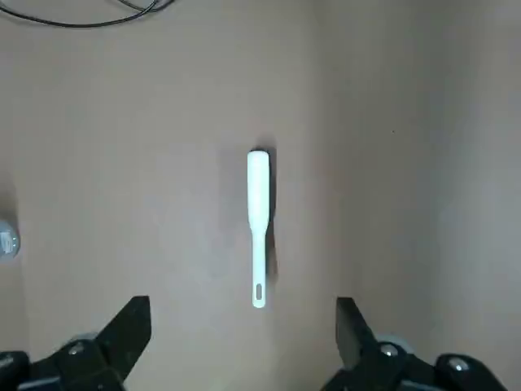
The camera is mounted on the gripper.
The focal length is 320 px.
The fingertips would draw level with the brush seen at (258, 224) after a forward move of 40.7 cm.
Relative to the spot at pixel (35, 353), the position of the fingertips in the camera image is higher.
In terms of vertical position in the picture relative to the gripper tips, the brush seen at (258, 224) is further up.
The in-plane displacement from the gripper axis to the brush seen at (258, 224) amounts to 0.5 cm to the left and 4.5 cm down.
